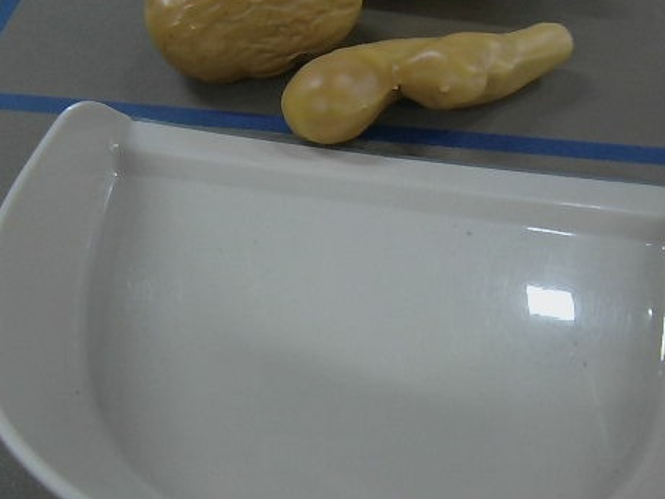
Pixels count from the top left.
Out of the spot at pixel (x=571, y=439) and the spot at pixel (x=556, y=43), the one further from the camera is the spot at pixel (x=556, y=43).
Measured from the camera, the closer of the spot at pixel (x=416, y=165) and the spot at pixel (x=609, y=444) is the spot at pixel (x=609, y=444).
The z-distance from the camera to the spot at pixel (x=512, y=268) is 24 cm.
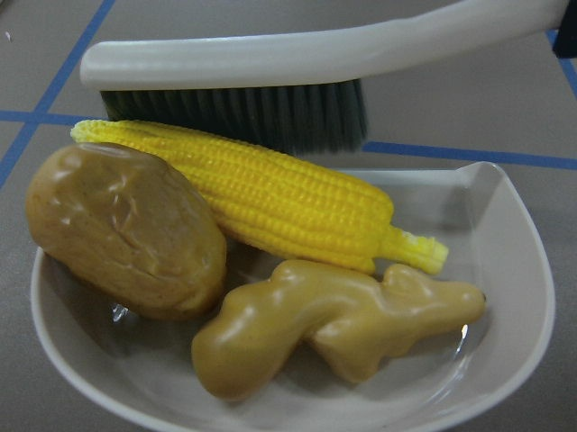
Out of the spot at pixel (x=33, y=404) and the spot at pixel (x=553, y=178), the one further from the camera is the spot at pixel (x=553, y=178).
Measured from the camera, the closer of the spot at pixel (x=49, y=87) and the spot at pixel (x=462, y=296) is the spot at pixel (x=462, y=296).
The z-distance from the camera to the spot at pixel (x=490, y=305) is 21 cm.
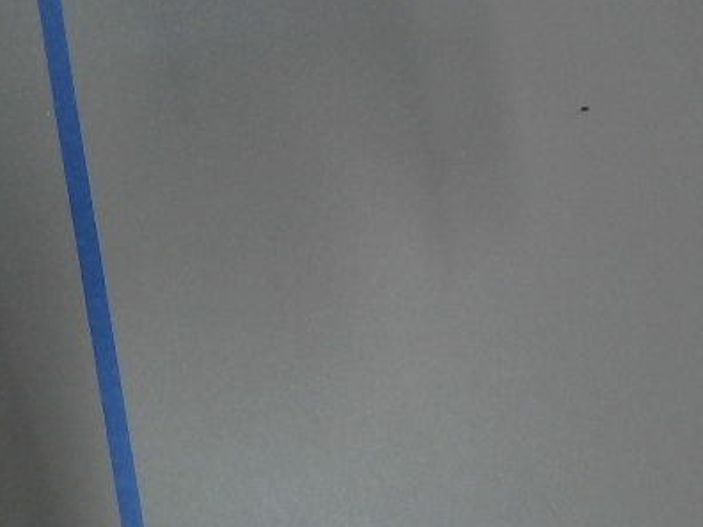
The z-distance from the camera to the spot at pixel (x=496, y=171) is 38 cm.
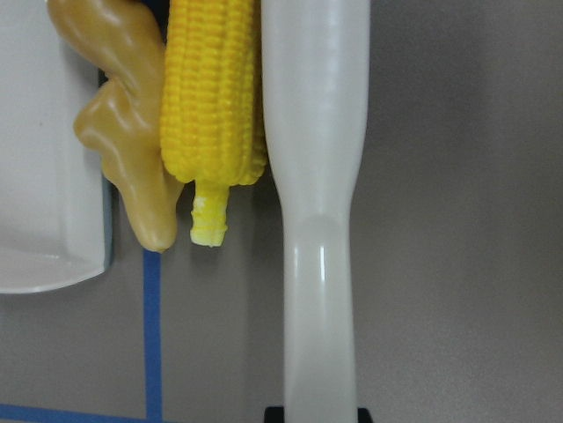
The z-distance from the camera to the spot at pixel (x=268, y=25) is 14 cm.
